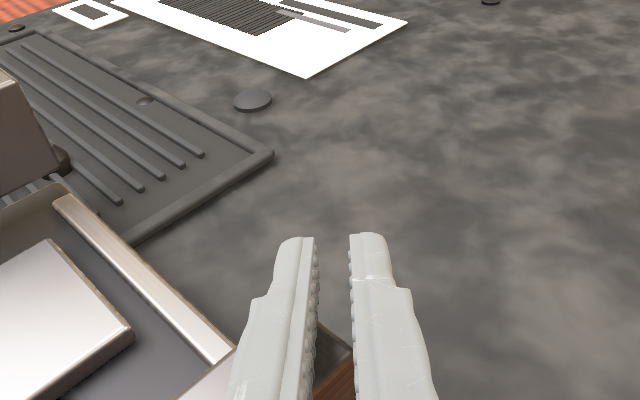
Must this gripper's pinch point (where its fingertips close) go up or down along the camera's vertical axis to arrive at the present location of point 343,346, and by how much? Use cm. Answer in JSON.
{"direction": "down", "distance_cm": 2.2}

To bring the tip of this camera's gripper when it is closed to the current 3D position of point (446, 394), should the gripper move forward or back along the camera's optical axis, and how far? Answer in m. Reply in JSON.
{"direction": "forward", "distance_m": 0.068}

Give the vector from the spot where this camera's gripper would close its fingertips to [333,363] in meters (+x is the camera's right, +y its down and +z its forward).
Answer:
(-0.001, 0.025, -0.027)

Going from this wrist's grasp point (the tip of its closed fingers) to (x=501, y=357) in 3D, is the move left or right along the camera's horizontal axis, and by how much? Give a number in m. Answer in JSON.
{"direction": "right", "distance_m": 0.081}

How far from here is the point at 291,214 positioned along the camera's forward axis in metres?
0.340

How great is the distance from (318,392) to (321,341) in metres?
0.014

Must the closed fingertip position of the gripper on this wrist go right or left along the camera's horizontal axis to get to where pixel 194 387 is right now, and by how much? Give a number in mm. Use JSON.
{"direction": "left", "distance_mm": 38}

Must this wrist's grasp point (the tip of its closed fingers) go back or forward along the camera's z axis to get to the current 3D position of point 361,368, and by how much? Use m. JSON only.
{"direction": "back", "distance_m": 0.067}

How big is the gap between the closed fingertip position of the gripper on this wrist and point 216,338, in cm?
8.9

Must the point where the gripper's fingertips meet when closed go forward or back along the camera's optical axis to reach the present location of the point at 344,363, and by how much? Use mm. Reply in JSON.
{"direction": "back", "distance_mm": 26}

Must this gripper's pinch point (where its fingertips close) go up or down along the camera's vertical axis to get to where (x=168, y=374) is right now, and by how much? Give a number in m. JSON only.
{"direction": "down", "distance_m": 0.056}

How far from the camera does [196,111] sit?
0.435 metres

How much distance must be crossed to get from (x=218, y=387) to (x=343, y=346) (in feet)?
0.115

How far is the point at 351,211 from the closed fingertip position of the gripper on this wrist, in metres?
0.170

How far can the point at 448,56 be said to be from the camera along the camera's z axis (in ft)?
1.601

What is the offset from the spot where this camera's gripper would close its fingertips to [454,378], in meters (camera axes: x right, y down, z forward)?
(0.058, 0.064, 0.074)

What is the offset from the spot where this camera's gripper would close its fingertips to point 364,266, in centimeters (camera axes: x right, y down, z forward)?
(0.8, -0.1, -2.7)

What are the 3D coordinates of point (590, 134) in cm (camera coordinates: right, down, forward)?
(19.4, -4.7, 37.4)

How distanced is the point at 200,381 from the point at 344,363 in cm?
3.9

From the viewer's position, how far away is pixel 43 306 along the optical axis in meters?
0.243
